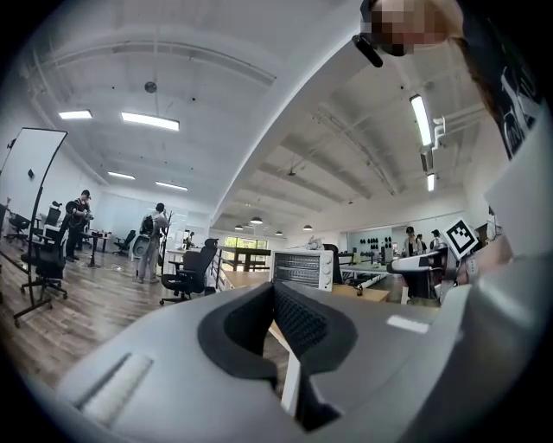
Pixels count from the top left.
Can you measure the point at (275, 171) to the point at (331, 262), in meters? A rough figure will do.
Around 4.19 m, point to point.

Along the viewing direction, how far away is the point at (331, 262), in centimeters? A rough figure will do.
74 cm.

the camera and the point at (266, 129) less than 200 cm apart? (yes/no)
Yes

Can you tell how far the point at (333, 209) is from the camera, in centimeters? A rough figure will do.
Looks like 667 cm.

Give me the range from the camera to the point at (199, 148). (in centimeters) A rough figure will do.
Maybe 323 cm.

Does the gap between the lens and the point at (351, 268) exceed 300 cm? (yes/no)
No

